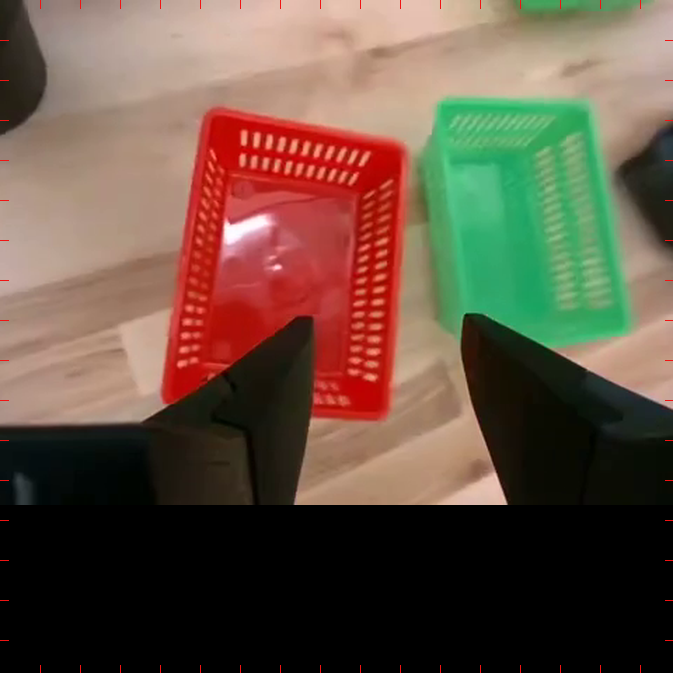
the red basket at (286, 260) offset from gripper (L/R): left by 0.049 metres
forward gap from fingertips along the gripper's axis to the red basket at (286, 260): 0.180 metres
